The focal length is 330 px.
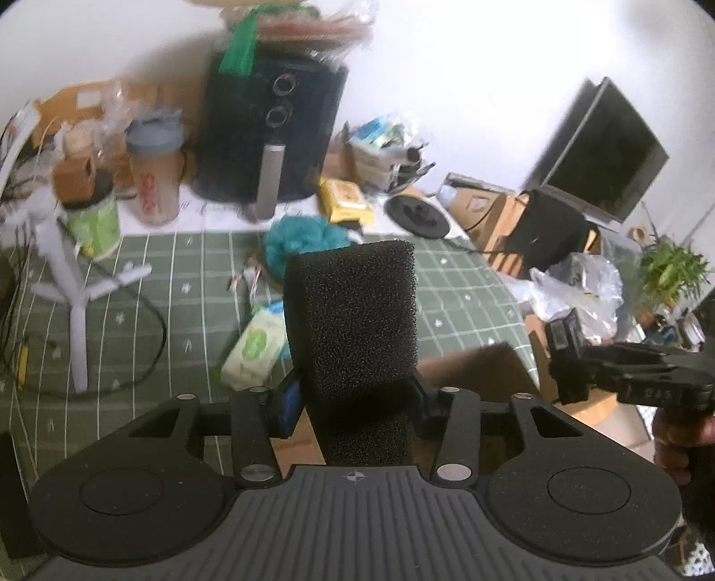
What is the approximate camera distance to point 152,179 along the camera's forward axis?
39.9cm

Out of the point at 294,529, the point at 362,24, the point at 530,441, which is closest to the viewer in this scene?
the point at 294,529

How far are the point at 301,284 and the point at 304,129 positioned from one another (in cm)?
47.7

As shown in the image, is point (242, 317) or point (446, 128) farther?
point (446, 128)

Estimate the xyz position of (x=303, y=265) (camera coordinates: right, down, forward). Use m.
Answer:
(-0.017, -0.011, 0.112)

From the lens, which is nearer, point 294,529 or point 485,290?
point 294,529

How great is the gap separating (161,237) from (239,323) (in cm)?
21.5

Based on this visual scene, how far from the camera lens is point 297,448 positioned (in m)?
0.332

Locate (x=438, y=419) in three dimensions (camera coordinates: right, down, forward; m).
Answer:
(0.027, 0.039, 0.100)

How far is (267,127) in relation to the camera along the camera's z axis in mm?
460

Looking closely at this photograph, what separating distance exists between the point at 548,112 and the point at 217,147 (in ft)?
3.736

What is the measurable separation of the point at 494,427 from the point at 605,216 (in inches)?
75.04

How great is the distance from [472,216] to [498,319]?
74.2 centimetres

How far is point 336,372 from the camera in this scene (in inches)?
4.72

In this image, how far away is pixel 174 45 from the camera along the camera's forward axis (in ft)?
1.737

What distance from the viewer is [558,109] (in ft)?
3.036

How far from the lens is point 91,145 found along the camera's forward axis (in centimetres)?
31.1

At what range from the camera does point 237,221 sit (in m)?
0.549

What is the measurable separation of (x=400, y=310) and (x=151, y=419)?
93 mm

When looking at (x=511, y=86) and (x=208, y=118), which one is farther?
(x=511, y=86)

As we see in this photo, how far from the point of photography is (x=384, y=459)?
13.1cm

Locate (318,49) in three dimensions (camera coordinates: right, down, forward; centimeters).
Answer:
(-5.2, -35.8, 37.8)

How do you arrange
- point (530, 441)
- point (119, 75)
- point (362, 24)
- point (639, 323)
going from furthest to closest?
point (639, 323) > point (119, 75) > point (362, 24) > point (530, 441)
